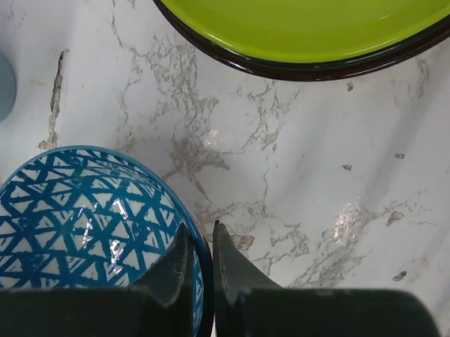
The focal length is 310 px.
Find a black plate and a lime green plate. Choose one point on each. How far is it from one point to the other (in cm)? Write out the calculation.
Black plate: at (289, 71), depth ≈ 11.8 cm
Lime green plate: at (305, 26), depth ≈ 11.6 cm
Difference in the image plane ≈ 1.8 cm
Depth difference = 11.8 − 11.6 = 0.2 cm
Distance = √(difference in the image plane² + depth difference²) = √(1.8² + 0.2²) = 1.8 cm
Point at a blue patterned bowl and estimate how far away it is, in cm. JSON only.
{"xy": [77, 218], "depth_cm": 16.8}
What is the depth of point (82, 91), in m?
0.180
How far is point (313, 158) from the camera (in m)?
0.152
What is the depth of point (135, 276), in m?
0.085
